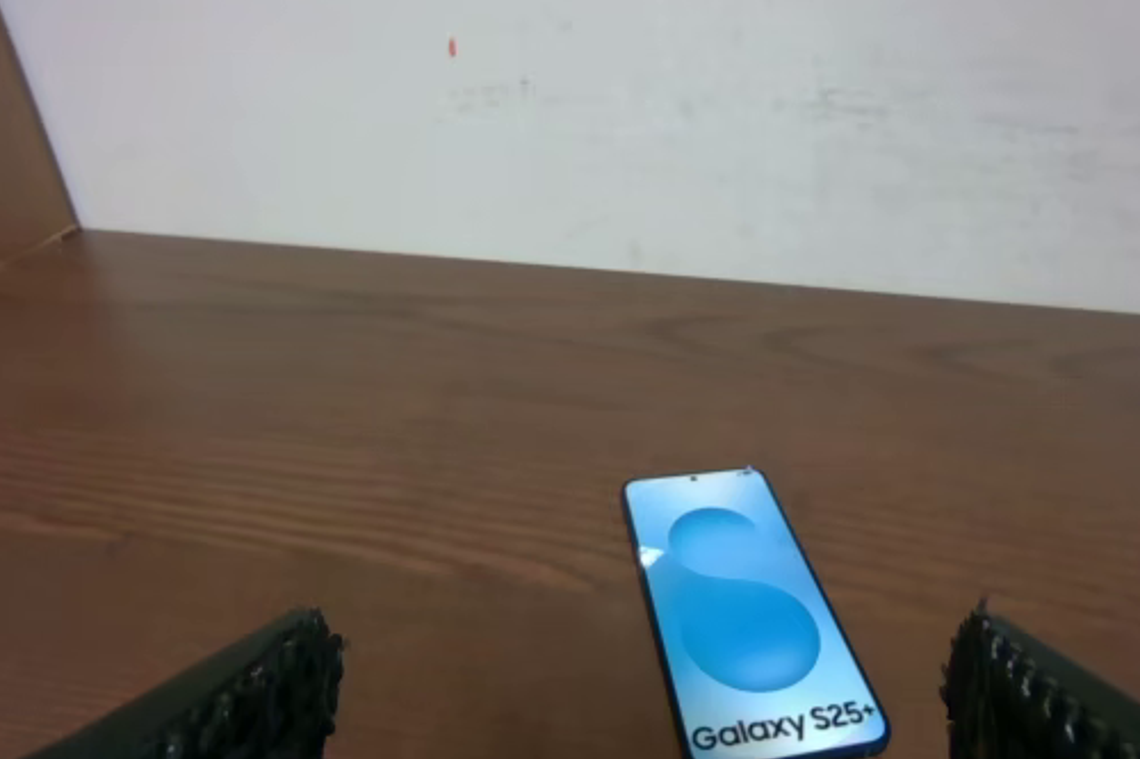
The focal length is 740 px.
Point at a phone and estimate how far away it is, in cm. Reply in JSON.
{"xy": [774, 703], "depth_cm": 26.9}
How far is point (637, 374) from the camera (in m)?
0.483
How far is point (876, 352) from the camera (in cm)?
52.1
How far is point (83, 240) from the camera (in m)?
0.635
